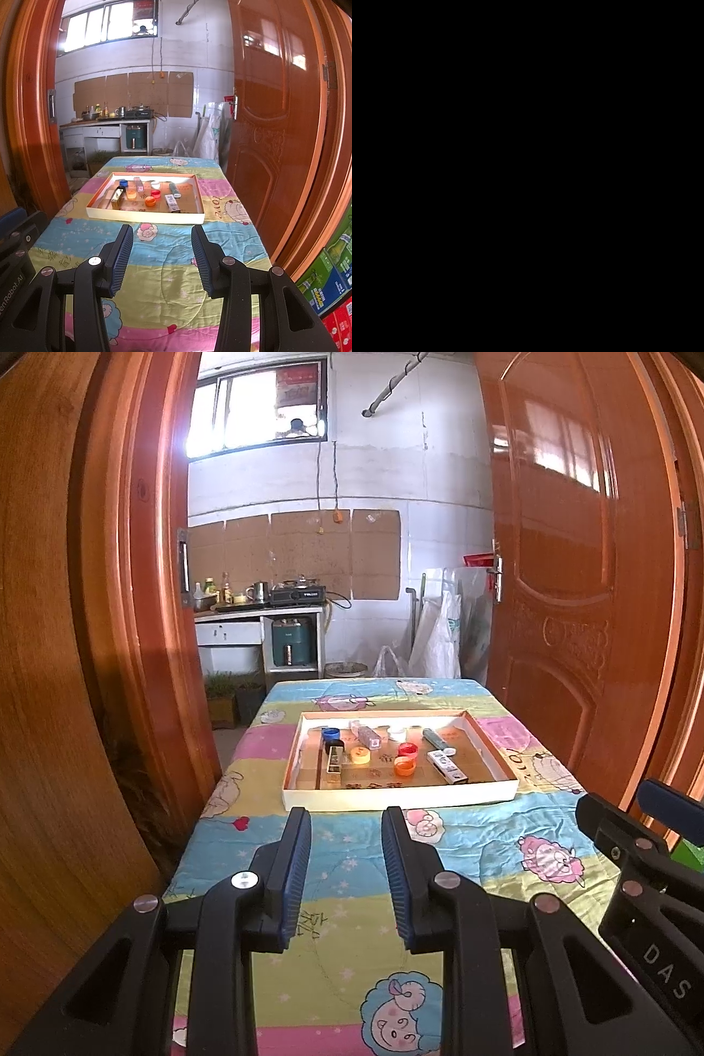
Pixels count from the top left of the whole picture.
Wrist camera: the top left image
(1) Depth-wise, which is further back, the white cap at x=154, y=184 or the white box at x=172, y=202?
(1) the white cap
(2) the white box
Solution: 1
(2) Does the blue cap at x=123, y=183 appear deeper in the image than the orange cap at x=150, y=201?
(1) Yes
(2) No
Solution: 1
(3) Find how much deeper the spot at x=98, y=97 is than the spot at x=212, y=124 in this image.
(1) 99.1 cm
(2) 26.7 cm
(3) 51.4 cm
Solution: 3
